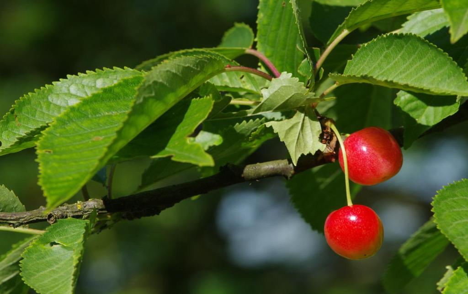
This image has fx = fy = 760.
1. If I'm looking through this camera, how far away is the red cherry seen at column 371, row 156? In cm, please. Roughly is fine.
26 cm
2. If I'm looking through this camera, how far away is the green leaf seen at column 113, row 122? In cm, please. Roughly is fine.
23 cm
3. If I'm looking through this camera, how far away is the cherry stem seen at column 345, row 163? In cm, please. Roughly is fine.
27 cm
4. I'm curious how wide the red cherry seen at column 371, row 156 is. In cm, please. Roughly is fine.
2 cm
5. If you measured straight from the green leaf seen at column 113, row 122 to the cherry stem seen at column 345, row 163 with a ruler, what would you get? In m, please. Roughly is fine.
0.08 m
